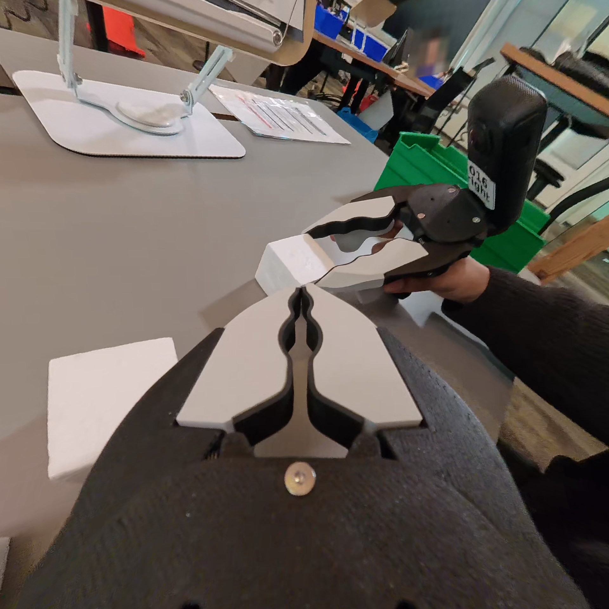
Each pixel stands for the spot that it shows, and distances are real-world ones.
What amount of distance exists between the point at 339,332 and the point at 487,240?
1.428ft

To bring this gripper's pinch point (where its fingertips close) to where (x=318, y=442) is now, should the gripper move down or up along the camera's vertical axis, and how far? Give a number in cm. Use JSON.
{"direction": "down", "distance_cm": 10.8}

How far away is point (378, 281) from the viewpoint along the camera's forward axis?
8.12 inches

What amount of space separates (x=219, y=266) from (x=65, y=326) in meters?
0.118

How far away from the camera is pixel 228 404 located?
0.223ft

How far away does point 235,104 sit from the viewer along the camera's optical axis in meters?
0.494

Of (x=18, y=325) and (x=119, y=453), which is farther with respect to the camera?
(x=18, y=325)

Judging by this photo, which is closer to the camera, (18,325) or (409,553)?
(409,553)

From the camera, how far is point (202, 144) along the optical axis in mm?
356

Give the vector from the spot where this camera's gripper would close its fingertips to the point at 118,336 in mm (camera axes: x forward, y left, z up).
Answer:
(29, 125, -31)

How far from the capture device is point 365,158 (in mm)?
611

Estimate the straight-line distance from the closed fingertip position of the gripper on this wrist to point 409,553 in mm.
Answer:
116

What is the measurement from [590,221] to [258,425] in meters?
5.086

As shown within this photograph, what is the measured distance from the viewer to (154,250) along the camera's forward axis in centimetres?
22.6

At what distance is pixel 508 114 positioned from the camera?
0.481 ft

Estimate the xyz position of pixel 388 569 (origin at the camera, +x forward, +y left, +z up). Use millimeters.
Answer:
(40, -13, -41)

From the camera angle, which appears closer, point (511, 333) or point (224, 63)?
point (511, 333)

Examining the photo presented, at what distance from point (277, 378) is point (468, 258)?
10.05 inches

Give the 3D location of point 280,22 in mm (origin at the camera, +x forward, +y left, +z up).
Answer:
(280, 26, 309)

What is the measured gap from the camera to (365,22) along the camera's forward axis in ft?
6.716

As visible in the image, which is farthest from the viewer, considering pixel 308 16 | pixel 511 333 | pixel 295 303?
pixel 308 16

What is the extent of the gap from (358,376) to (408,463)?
0.025m

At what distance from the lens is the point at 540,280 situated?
2373 mm

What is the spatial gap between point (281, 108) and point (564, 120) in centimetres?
228.4

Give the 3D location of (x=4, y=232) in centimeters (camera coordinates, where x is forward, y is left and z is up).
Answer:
(18.5, 21.6, 5.2)

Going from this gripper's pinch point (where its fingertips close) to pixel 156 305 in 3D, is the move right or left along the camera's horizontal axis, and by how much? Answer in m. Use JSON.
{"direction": "left", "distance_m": 0.113}

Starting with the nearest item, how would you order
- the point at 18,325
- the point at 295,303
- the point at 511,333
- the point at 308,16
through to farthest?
the point at 295,303 → the point at 18,325 → the point at 511,333 → the point at 308,16
